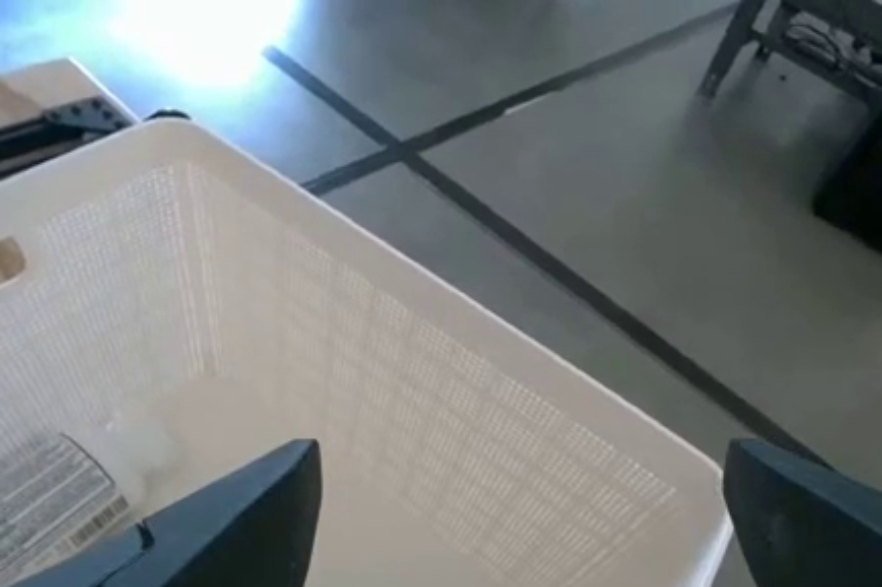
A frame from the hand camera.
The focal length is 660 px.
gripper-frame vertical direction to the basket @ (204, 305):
Down
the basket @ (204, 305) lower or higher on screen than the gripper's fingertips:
Higher
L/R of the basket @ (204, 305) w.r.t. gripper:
Left
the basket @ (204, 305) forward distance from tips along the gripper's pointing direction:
0.345 m
